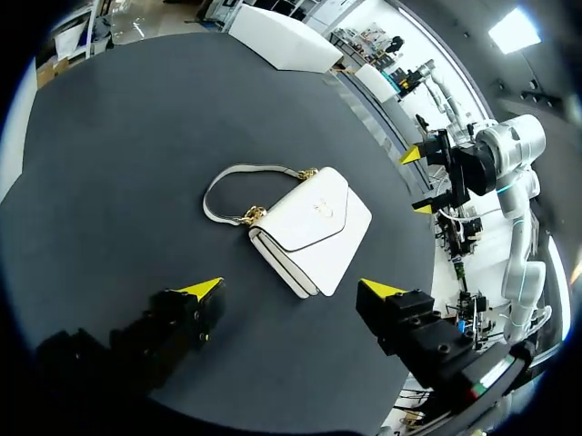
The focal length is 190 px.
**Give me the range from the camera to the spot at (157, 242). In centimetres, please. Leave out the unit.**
19.6

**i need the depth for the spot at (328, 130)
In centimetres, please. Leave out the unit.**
51.0

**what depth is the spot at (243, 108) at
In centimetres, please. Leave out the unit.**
35.6

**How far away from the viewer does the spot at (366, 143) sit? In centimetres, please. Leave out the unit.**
63.9

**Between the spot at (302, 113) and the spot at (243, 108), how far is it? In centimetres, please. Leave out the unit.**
18.0

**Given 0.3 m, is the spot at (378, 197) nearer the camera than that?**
No.

